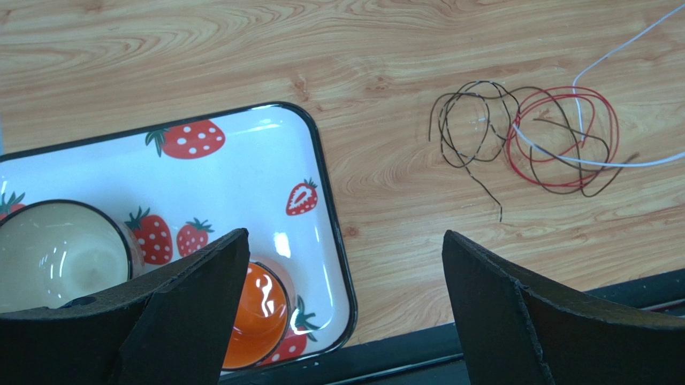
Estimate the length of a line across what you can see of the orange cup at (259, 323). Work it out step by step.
True span ≈ 7.0 cm
Edge pixels: (249, 365), (272, 275)
Span in the image = √((272 − 249)² + (365 − 275)²) = 93 px
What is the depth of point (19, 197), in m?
0.355
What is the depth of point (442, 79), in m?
0.403
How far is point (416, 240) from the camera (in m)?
0.376
